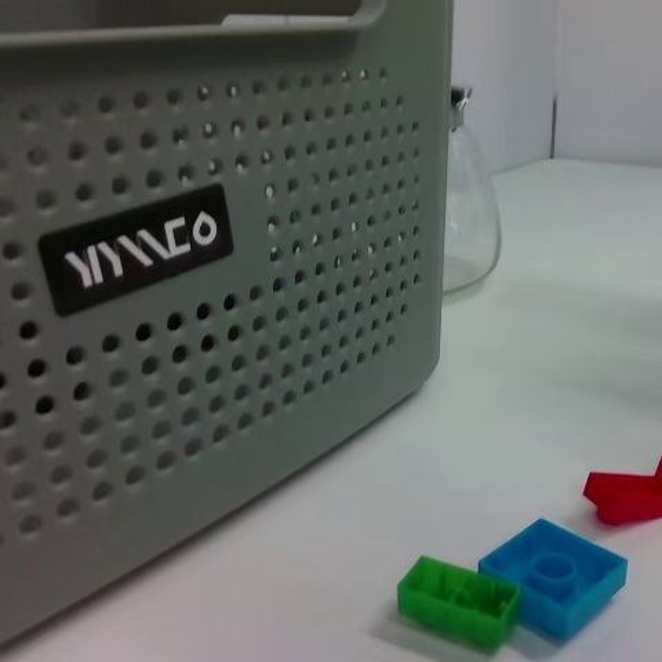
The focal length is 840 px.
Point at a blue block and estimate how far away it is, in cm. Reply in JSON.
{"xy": [555, 574], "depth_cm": 24.8}
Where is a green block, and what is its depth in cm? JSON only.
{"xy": [458, 600], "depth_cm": 23.8}
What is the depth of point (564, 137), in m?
0.93
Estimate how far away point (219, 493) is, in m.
0.27
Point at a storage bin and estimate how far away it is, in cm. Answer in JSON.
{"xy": [208, 346], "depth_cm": 25.4}
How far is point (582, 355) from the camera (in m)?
0.42
